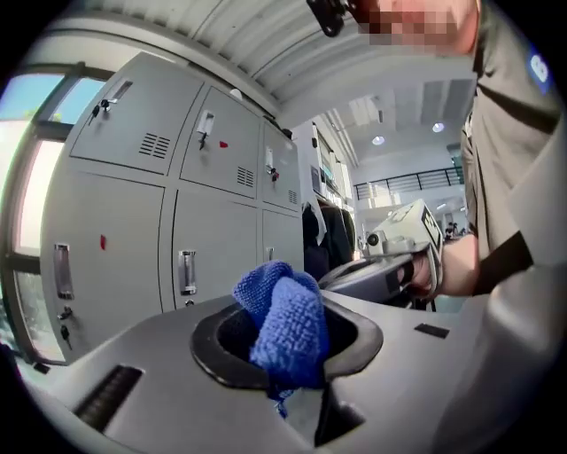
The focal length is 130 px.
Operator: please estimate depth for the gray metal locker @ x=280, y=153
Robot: Somewhere near 636 mm.
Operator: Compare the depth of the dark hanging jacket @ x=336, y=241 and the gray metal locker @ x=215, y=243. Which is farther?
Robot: Farther: the dark hanging jacket
